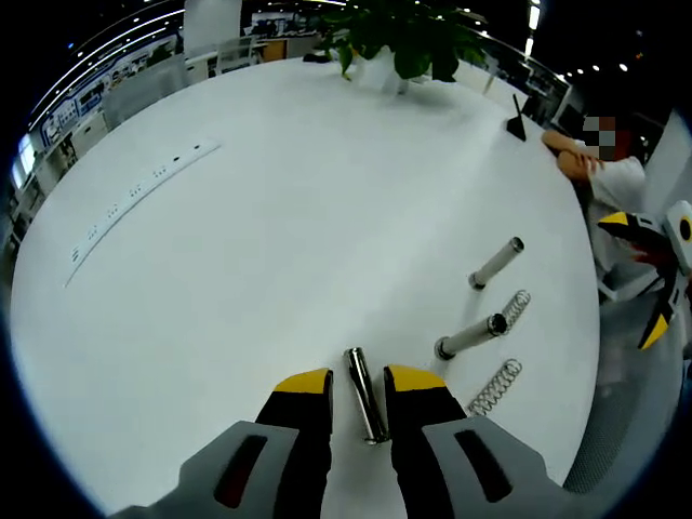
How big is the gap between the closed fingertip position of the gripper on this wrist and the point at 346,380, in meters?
0.02

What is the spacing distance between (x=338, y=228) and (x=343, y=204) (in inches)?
1.13

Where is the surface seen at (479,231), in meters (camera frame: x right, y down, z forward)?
(0.131, -0.033, 0.216)

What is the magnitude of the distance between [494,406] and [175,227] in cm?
31.0

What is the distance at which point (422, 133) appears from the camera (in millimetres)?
324

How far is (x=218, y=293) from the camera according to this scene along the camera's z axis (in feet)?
0.47

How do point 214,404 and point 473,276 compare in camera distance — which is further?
point 473,276

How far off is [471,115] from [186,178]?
683mm

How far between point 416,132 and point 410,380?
362mm

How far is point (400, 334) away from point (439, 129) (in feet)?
1.26

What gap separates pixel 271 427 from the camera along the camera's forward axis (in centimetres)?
6.2

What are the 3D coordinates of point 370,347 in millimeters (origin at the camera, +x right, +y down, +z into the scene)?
(10, 55, 142)

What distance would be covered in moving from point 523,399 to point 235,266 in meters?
0.26

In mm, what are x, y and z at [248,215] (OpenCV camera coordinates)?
(-94, -42, 183)

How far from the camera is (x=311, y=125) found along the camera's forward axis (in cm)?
28.5

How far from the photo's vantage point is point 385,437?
10.5cm

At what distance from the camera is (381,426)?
109 millimetres

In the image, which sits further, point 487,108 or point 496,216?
point 487,108

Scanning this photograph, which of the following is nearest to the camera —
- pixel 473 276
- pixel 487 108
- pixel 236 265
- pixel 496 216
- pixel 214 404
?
pixel 214 404

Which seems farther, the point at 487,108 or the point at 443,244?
the point at 487,108

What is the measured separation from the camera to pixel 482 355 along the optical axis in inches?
5.77

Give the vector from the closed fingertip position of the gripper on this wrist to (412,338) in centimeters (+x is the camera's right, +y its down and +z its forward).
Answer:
(3.6, -0.7, 3.3)

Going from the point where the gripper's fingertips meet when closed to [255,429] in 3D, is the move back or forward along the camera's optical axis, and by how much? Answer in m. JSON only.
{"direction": "back", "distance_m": 0.057}

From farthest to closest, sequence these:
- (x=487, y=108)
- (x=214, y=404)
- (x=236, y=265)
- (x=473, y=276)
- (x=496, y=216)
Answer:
(x=487, y=108) → (x=496, y=216) → (x=473, y=276) → (x=236, y=265) → (x=214, y=404)

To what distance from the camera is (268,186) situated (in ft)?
0.67

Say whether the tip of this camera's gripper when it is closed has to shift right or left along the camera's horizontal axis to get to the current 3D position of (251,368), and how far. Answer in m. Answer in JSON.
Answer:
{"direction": "left", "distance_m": 0.068}

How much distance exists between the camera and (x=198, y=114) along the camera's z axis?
0.30 m
